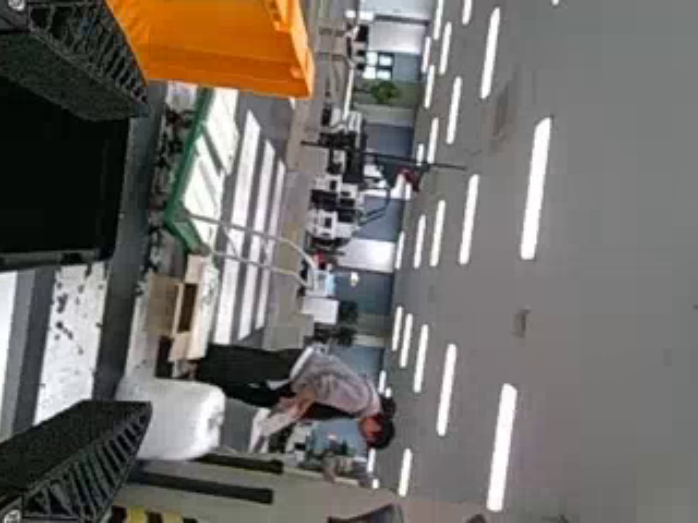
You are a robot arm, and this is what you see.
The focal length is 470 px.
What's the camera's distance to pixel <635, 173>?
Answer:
Approx. 2.89 m.
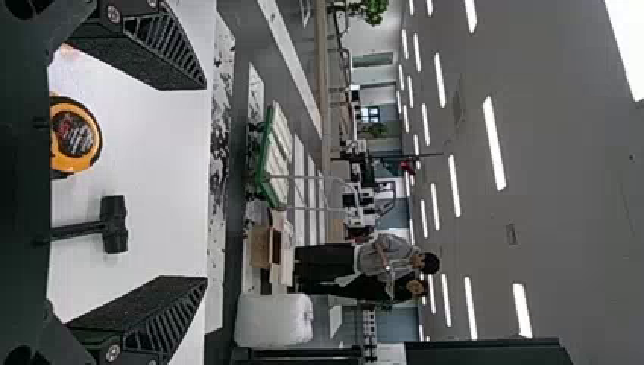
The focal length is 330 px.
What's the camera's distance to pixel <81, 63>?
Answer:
Approx. 0.38 m.
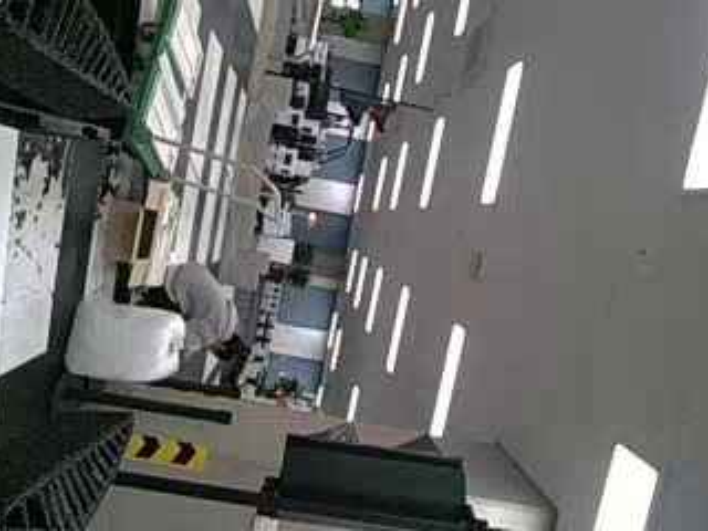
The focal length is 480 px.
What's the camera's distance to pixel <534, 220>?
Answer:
Approx. 3.60 m.
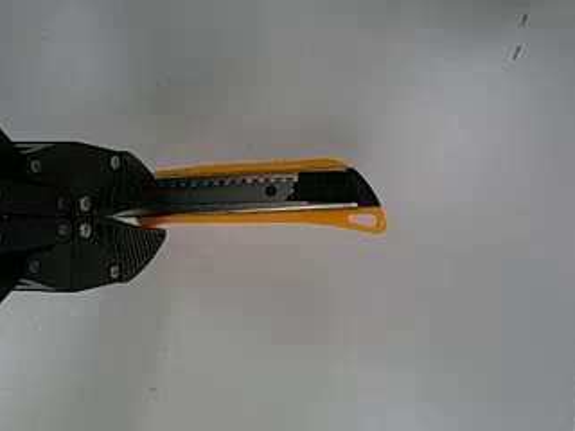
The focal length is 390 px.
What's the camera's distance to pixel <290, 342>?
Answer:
Approx. 0.27 m.
